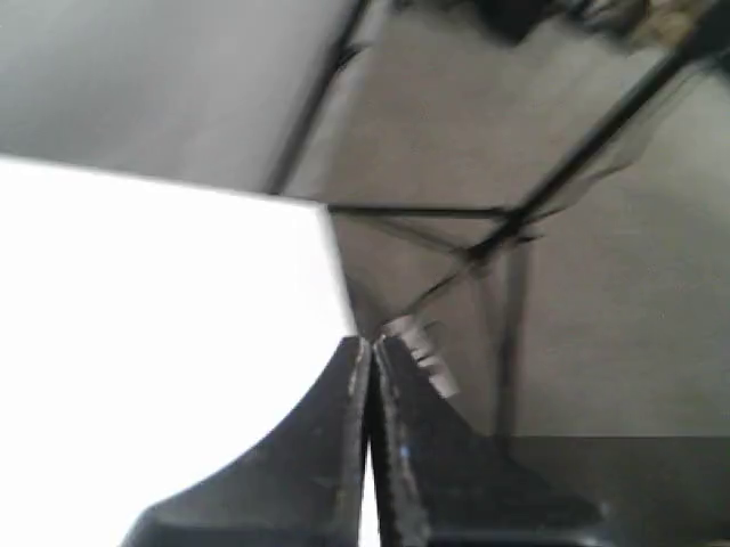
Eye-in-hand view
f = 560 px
0.2 m: is the surface at x=88, y=470 farther than that from the camera? Yes or no?
Answer: Yes
What depth does the camera see the surface at x=196, y=276 at in meters? Answer in a sentence.
Answer: Measured from the camera, the surface at x=196, y=276 is 0.52 m away.
How far does the surface at x=254, y=19 lie from the point of view of this shot in meters? Answer in a sentence.
Answer: The camera's distance to the surface at x=254, y=19 comes out to 0.89 m.
